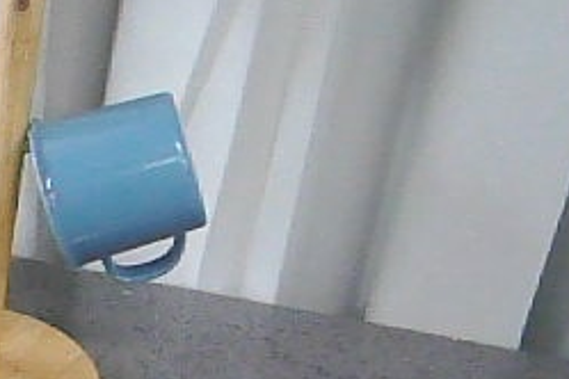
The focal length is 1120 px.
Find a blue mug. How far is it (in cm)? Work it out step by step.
Pixel: (115, 172)
Endpoints: (46, 211), (195, 176)
Size in pixels = √((195 − 46)² + (211 − 176)²) = 153 px
True size ≈ 6.8 cm
Depth = focal length × true size ÷ size in pixels = 1120 × 6.8 ÷ 153 = 49.8 cm
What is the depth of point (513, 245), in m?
0.66
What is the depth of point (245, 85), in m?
0.63
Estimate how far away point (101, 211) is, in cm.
49.2
